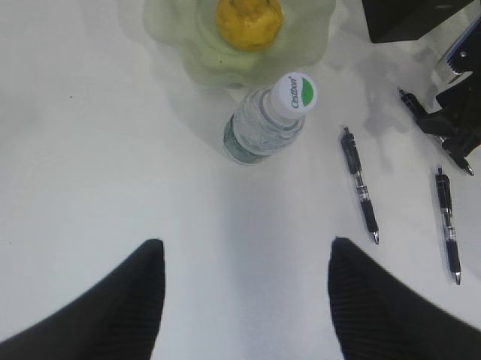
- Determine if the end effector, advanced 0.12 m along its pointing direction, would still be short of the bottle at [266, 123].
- yep
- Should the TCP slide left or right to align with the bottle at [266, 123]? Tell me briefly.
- Relative to the end effector, the bottle at [266, 123] falls on the right.
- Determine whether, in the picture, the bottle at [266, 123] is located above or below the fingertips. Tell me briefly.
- The bottle at [266, 123] appears above the fingertips in the picture.
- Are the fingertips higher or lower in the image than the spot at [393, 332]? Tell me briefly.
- The fingertips are higher in the image.
